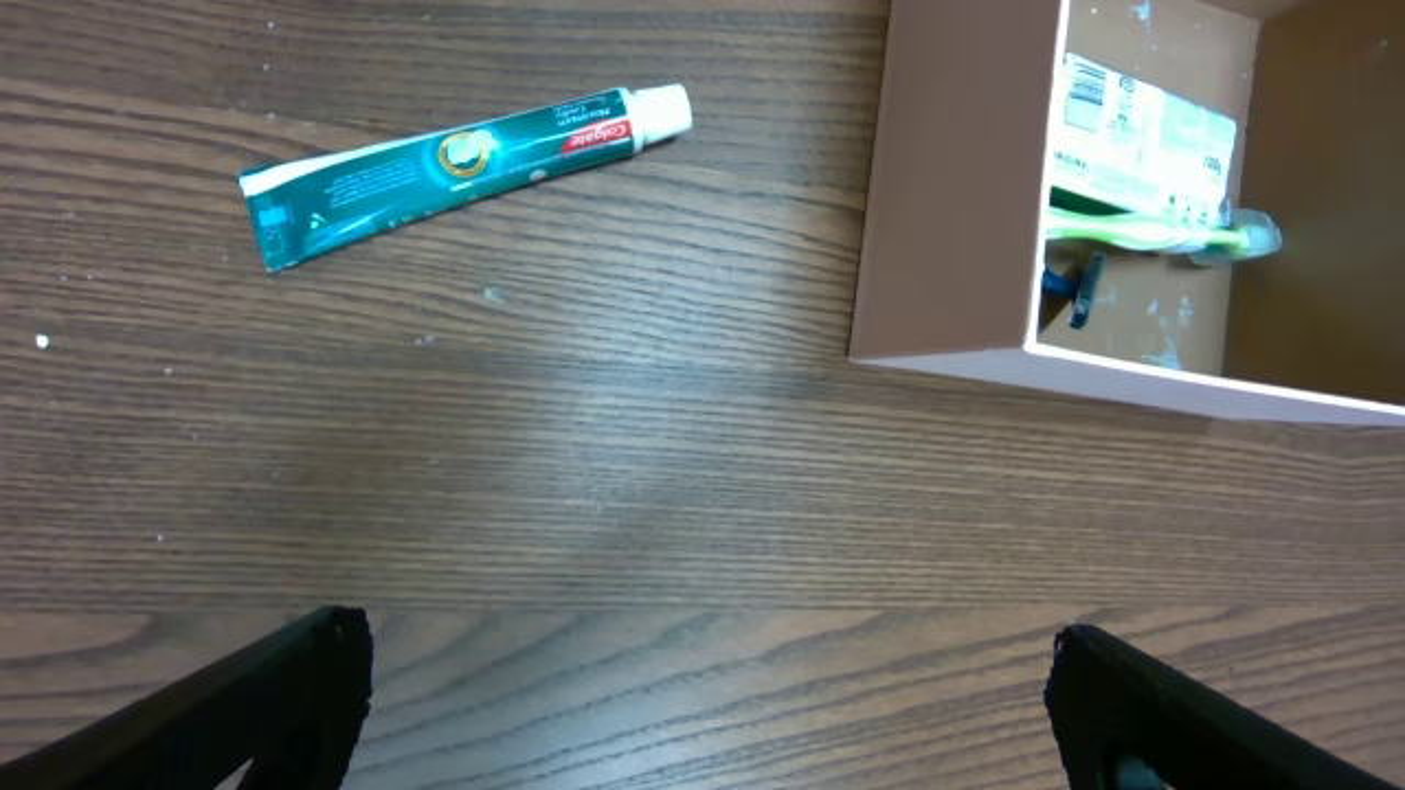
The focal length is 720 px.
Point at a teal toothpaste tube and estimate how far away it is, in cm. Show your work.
Location: (330, 198)
Opposite edges: (254, 223), (675, 85)
Size in the image = √((675 - 254)² + (223 - 85)²) = 443 px
Real size ≈ 14.4 cm
Distance = focal length × real size / size in the image = 720 × 14.4 / 443 = 23.4 cm
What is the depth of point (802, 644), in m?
0.277
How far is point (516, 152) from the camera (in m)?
0.231
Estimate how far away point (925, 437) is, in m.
0.288
